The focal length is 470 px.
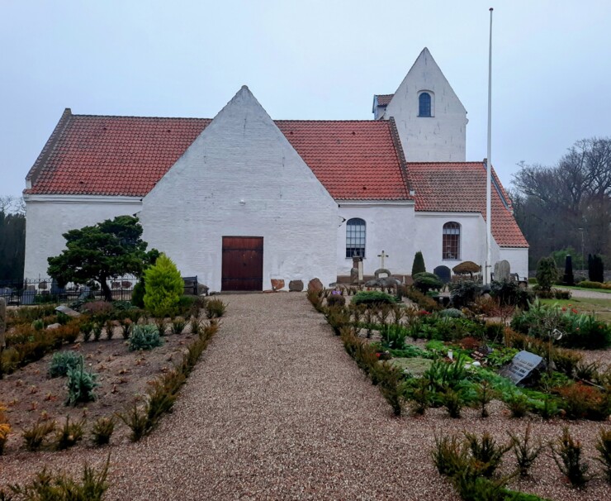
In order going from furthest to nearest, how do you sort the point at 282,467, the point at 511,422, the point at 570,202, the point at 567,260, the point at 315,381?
the point at 570,202
the point at 567,260
the point at 315,381
the point at 511,422
the point at 282,467

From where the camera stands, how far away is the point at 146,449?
14.4ft

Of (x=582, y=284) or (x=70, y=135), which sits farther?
(x=582, y=284)

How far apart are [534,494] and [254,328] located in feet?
22.5

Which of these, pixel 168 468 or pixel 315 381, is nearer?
pixel 168 468

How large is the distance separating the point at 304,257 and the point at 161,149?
8896mm

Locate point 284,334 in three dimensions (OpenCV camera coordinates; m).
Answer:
(-0.41, 1.62, 9.16)

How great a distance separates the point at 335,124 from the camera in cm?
2383

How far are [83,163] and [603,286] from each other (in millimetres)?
26390

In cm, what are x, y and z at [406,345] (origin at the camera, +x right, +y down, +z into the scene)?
(176, 164, 820)

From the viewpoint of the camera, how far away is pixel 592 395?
17.3ft

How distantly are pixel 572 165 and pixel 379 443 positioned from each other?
46.8 metres

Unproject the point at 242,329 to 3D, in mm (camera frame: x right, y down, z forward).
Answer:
(-1293, 1614, 9672)

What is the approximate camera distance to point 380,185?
69.5 ft

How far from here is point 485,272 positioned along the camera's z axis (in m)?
17.8

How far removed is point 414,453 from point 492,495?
995 millimetres

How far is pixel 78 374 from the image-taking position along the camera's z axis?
232 inches

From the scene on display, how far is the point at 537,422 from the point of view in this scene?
500cm

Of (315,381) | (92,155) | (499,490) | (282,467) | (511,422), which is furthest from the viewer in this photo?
(92,155)

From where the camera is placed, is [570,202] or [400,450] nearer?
[400,450]

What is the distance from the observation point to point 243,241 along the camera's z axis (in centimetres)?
1800

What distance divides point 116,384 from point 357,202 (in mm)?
15782

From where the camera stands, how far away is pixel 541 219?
4303cm
